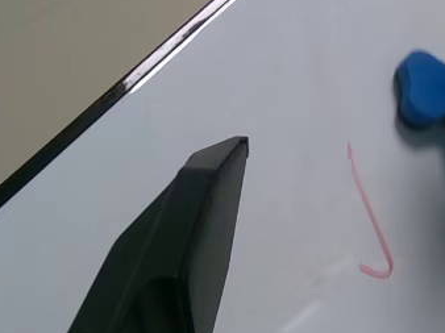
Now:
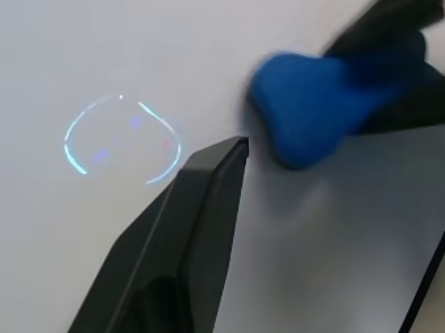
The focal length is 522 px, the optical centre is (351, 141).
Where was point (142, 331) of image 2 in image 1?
on the gripper
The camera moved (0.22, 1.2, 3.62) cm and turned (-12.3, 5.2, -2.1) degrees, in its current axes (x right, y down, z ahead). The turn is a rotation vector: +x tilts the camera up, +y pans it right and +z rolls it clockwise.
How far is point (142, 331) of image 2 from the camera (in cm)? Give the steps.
Match in image 1: it moves with the camera, so can't triangulate
Estimated depth ≈ 7.6 cm
